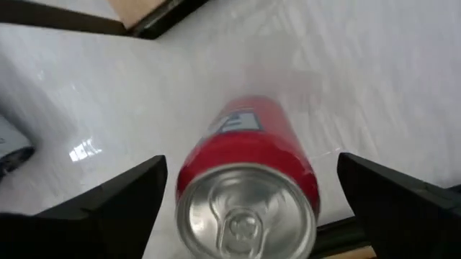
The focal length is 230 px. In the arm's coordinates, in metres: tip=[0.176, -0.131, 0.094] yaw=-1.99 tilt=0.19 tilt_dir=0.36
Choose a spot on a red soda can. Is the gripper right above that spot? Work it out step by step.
Red soda can: pixel (248, 200)
Where the gripper would land: (252, 168)
Gap right in the picture ≈ 0.000 m
Gap up in the picture ≈ -0.001 m
Picture right, in the arm's axes = (cos(yaw), sin(yaw)) = (cos(-1.99), sin(-1.99)) = (-0.407, -0.913)
Picture up, in the arm's axes = (-sin(yaw), cos(yaw)) = (0.913, -0.407)
Move = gap right · picture right + gap up · picture up = 0.000 · (-0.407, -0.913) + (-0.001) · (0.913, -0.407) = (-0.001, 0.000) m
Goal = tip + move = (0.176, -0.131) + (-0.001, 0.000) = (0.175, -0.131) m
Length of the move = √((-0.001)² + 0.000²) = 0.001 m
Lined up (within 0.02 m)? 0.001 < 0.02, so yes
